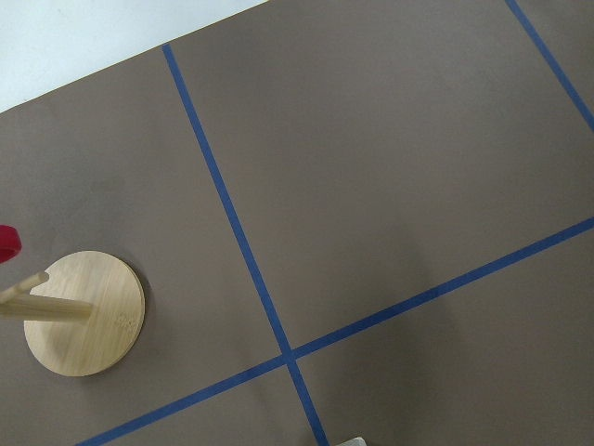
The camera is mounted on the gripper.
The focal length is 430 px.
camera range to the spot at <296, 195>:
46.7 cm
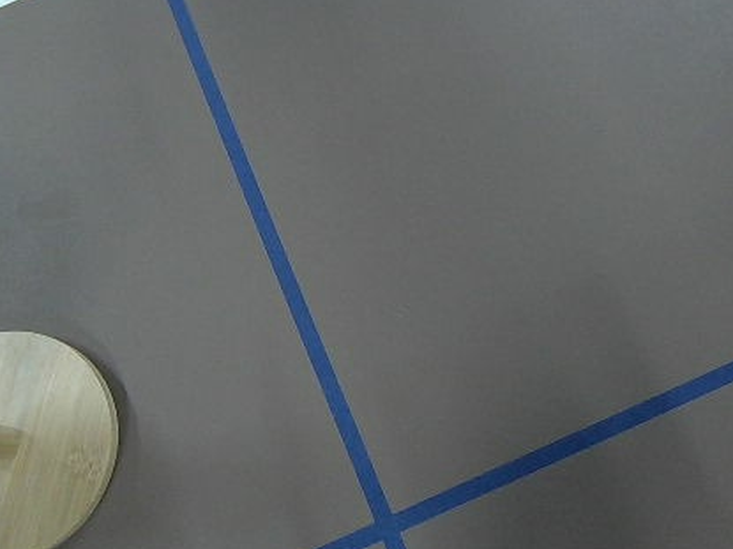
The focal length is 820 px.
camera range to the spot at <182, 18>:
52.3 cm
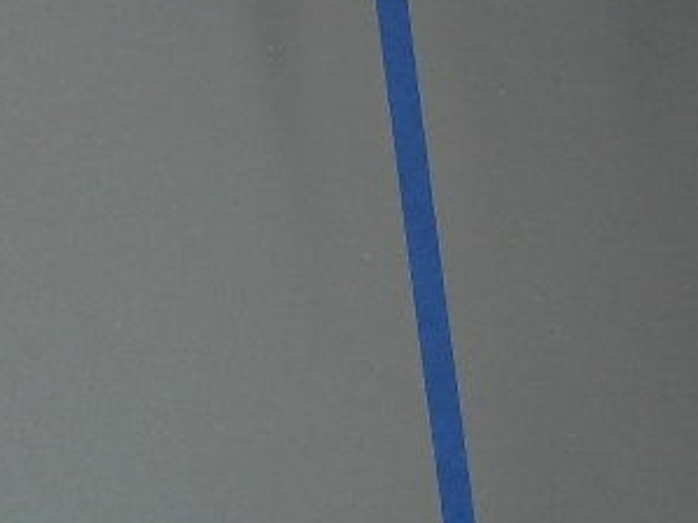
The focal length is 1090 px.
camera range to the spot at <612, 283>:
34.2 cm
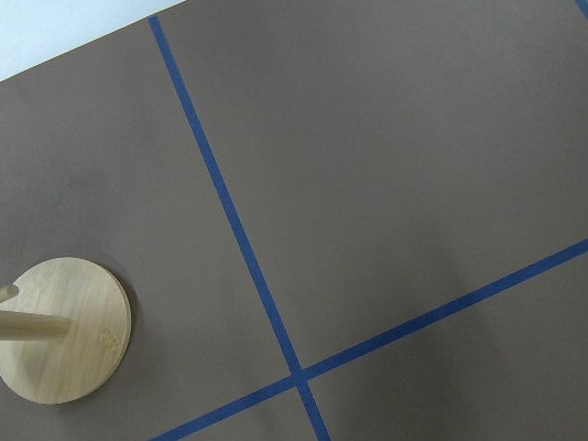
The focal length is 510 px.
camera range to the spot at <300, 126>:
49.1 cm
